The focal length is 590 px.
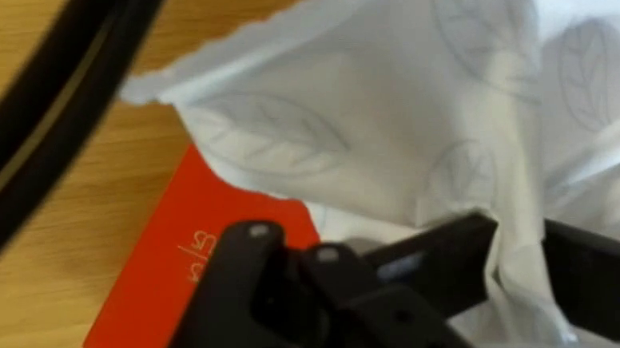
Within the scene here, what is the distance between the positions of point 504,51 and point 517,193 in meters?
0.03

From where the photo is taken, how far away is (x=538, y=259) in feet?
0.42

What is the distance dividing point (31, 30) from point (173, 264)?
182mm

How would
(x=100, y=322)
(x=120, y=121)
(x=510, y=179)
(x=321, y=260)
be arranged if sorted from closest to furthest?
(x=321, y=260)
(x=510, y=179)
(x=100, y=322)
(x=120, y=121)

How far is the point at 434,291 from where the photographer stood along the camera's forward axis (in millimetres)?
127

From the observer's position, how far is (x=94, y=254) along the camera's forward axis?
42.5cm

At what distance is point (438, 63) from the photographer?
14.3cm

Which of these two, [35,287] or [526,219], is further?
[35,287]

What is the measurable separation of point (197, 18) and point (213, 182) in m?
0.12

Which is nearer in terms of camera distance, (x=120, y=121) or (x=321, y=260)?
(x=321, y=260)

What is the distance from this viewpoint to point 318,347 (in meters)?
0.11

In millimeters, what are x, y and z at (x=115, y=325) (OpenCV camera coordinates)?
(-120, 94, 385)

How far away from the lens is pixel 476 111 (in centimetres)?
14.1

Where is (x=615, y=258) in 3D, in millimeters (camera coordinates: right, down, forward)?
(65, 18, 120)

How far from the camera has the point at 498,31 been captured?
13.6 cm

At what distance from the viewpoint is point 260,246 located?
12.3cm
